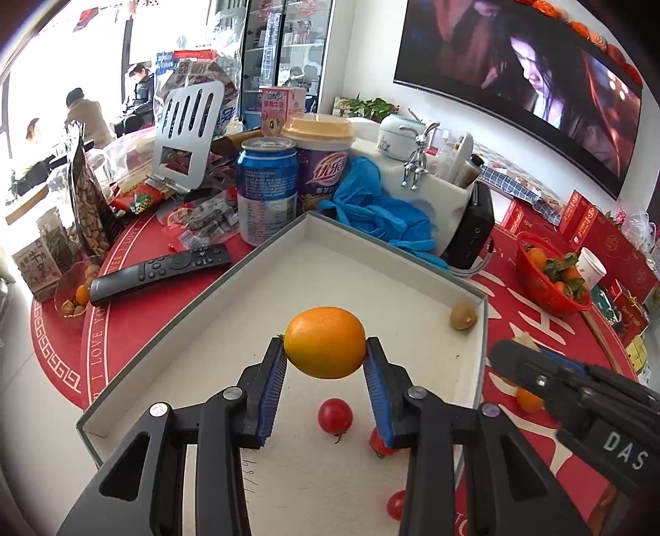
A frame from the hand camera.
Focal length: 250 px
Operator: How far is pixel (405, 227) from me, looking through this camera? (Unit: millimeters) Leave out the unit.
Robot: 249
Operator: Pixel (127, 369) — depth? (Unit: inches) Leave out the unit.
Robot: 4.7
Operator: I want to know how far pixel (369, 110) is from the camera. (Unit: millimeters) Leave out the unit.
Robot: 1484
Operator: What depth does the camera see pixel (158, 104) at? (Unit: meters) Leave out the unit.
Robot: 0.250
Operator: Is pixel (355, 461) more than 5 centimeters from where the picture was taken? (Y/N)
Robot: Y
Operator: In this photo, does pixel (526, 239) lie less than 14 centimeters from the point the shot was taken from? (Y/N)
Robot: N
